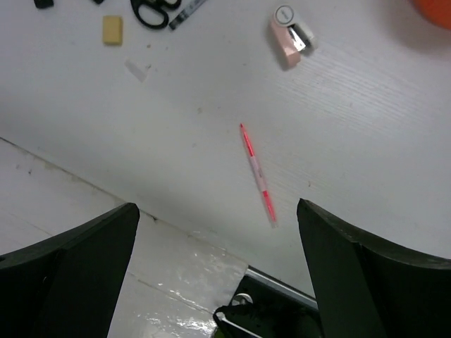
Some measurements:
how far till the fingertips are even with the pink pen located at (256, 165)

Approx. 160 mm

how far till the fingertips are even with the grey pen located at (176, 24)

Approx. 292 mm

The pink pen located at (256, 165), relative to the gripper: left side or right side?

Right

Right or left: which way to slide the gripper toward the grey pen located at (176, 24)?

Left

